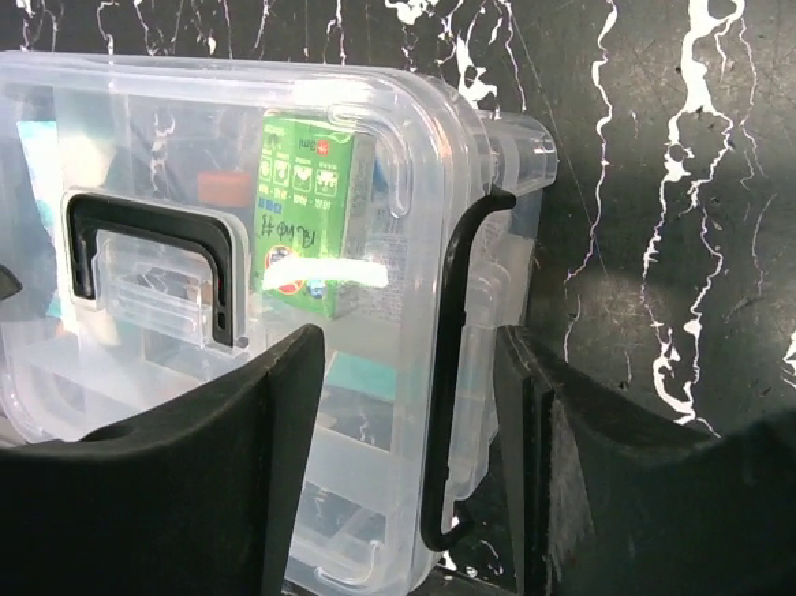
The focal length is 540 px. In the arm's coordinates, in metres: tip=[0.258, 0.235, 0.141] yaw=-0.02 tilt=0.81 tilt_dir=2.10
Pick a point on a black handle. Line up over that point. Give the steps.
Black handle: pixel (456, 262)
Where the gripper would land: (408, 334)
Offset right in the image ≈ 0.015 m
Offset up in the image ≈ 0.021 m
Image right, in the arm's axes = (cos(yaw), sin(yaw)) = (cos(-0.02), sin(-0.02)) = (1.000, -0.020)
Image up, in the arm's axes = (-sin(yaw), cos(yaw)) = (0.020, 1.000)
Move = offset right × image right + offset up × image up = 0.015 × (1.000, -0.020) + 0.021 × (0.020, 1.000) = (0.015, 0.021) m
Goal = tip + move = (0.258, 0.235) + (0.015, 0.021) = (0.273, 0.256) m
Length of the move = √(0.015² + 0.021²) = 0.026 m
Already lined up (within 0.02 m)? 0.026 ≥ 0.02, so no
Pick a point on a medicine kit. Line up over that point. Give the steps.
Medicine kit: pixel (201, 207)
Where the gripper would land: (408, 334)
Offset right in the image ≈ -0.074 m
Offset up in the image ≈ 0.032 m
Image right, in the arm's axes = (cos(yaw), sin(yaw)) = (cos(-0.02), sin(-0.02)) = (1.000, -0.020)
Image up, in the arm's axes = (-sin(yaw), cos(yaw)) = (0.020, 1.000)
Move = offset right × image right + offset up × image up = -0.074 × (1.000, -0.020) + 0.032 × (0.020, 1.000) = (-0.073, 0.033) m
Goal = tip + move = (0.258, 0.235) + (-0.073, 0.033) = (0.185, 0.268) m
Length of the move = √((-0.073)² + 0.033²) = 0.080 m
Already lined up (within 0.02 m)? 0.080 ≥ 0.02, so no
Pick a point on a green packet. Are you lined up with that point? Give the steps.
Green packet: pixel (317, 165)
Where the gripper would land: (408, 334)
Offset right in the image ≈ -0.027 m
Offset up in the image ≈ 0.045 m
Image right, in the arm's axes = (cos(yaw), sin(yaw)) = (cos(-0.02), sin(-0.02)) = (1.000, -0.020)
Image up, in the arm's axes = (-sin(yaw), cos(yaw)) = (0.020, 1.000)
Move = offset right × image right + offset up × image up = -0.027 × (1.000, -0.020) + 0.045 × (0.020, 1.000) = (-0.026, 0.046) m
Goal = tip + move = (0.258, 0.235) + (-0.026, 0.046) = (0.232, 0.281) m
Length of the move = √((-0.026)² + 0.046²) = 0.053 m
Lined up (within 0.02 m)? 0.053 ≥ 0.02, so no
